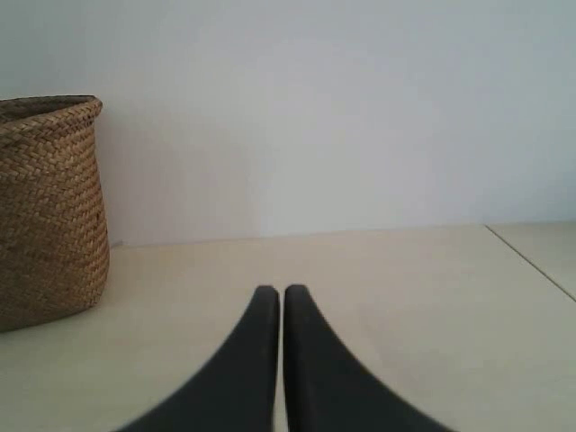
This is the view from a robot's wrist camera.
Question: Of point 329,396 and point 205,171, which lies nearer to the camera?
Answer: Point 329,396.

Question: Say how far point 301,250 is from point 205,171.
Answer: Approx. 189 millimetres.

Question: Depth reading at point 112,340?
Answer: Approx. 492 millimetres.

